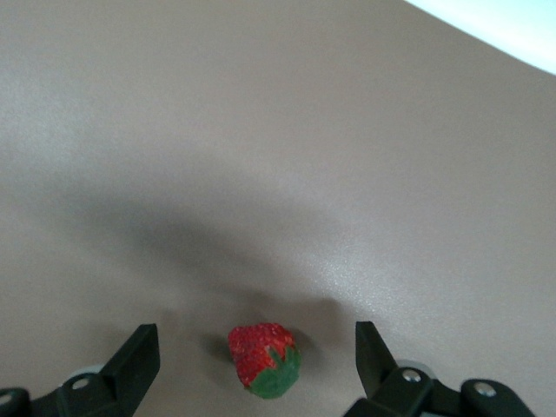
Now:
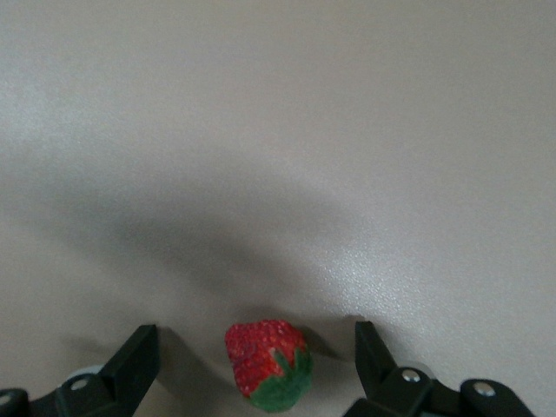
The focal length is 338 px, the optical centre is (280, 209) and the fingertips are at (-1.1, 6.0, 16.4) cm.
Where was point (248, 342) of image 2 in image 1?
[247, 342]
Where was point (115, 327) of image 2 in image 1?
[127, 315]
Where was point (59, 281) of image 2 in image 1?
[75, 273]
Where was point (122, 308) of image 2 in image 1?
[132, 298]
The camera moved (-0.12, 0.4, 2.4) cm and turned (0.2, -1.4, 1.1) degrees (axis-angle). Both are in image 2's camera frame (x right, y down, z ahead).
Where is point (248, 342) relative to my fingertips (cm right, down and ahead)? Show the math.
Match in image 1: (247, 342)
Lens distortion: too large to triangulate
Depth: about 12.7 cm
Right of the camera = (x - centre x) * depth / focal length = (248 - 280) * 12.7 / 338 = -1.2 cm
Down from the camera = (y - centre y) * depth / focal length = (342 - 209) * 12.7 / 338 = 5.0 cm
Offset = (right, down, depth) - fingertips = (-1.2, 5.0, 12.7) - (-1.1, 6.0, 16.4) = (-0.1, -1.0, -3.7) cm
Would the fingertips close on that exact spot? maybe
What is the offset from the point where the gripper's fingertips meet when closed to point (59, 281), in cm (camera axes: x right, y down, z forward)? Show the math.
Match in image 1: (75, 273)
Lens distortion: small
Corrected for the turn = (75, 273) rotated by (-0.2, 1.4, -1.1) degrees = (87, 277)
Parallax in x = 87 - 59 = 28 px
Pixels from centre = 87 - 280 = -193 px
Depth = (focal length * move right - pixels from centre * move ahead) / parallax = (338 * (-0.12) - (-193) * 2.4) / 28 = (-40.56 - (-463.2)) / 28 = 422.64 / 28 = 15.1 cm
Right of the camera = (x - centre x) * depth / focal length = (59 - 280) * 15.1 / 338 = -9.9 cm
Down from the camera = (y - centre y) * depth / focal length = (281 - 209) * 15.1 / 338 = 3.2 cm
Offset = (right, down, depth) - fingertips = (-9.9, 3.2, 15.1) - (-1.1, 6.0, 16.4) = (-8.8, -2.8, -1.3) cm
Would the fingertips close on that exact spot? no
